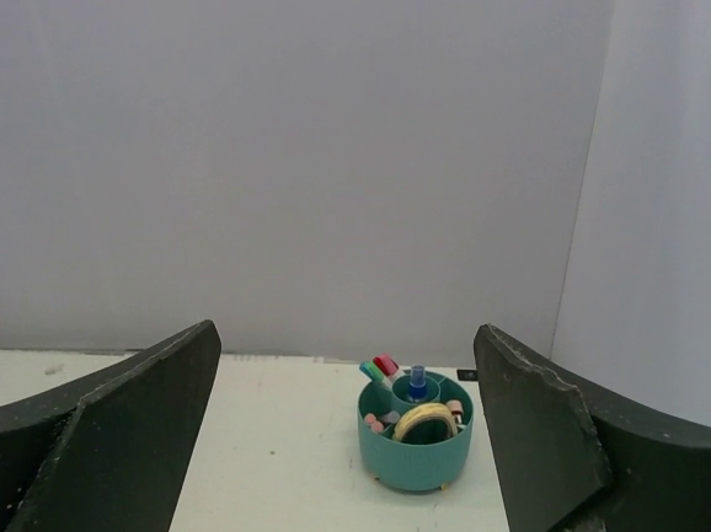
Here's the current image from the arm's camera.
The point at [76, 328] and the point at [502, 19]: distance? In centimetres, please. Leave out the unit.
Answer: 91.6
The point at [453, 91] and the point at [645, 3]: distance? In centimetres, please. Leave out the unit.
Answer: 24.9
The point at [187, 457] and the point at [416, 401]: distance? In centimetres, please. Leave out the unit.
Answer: 51.0
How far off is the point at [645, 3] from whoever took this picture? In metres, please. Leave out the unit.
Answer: 0.572
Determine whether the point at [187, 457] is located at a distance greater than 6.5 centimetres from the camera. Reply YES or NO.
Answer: YES
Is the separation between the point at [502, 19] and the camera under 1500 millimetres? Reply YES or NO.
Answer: YES
